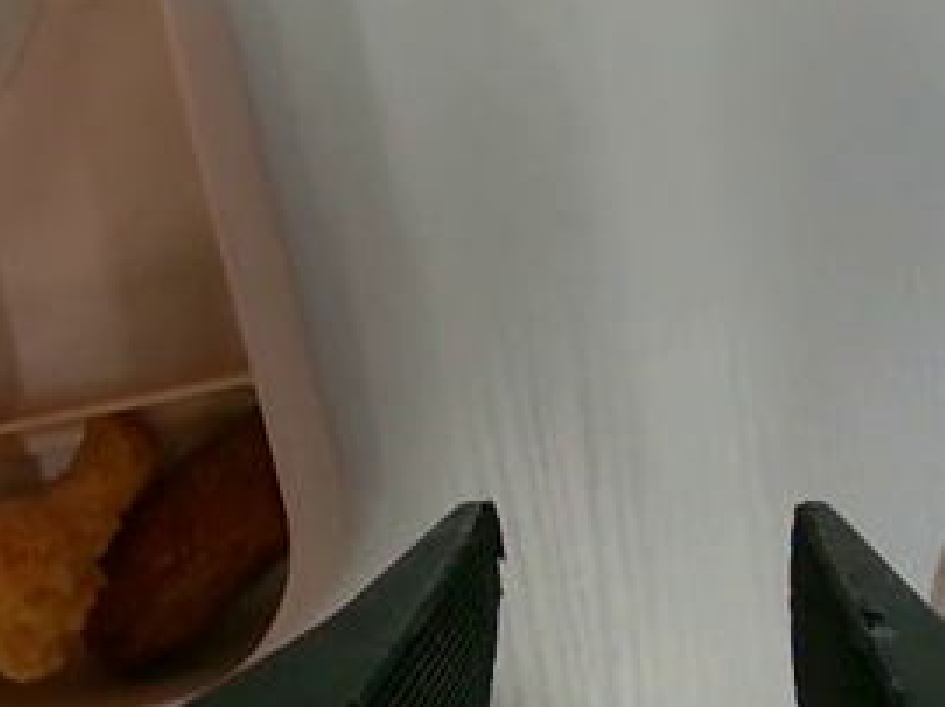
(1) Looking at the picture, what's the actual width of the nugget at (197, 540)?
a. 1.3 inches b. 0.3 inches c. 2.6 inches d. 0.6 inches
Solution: a
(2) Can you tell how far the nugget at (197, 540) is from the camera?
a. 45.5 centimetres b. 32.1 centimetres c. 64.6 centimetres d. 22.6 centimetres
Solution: b
